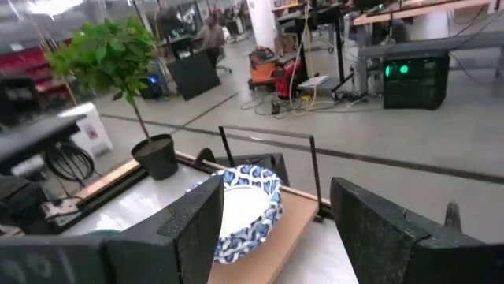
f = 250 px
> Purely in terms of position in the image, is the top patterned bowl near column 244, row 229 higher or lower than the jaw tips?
In the image, the top patterned bowl near column 244, row 229 appears lower than the jaw tips.
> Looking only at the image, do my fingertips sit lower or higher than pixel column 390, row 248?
The fingertips are higher in the image.
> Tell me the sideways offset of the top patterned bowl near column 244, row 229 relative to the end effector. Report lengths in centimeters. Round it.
Approximately 3 cm left.
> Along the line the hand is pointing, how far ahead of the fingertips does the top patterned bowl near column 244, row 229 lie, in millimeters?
188 mm in the pointing direction.
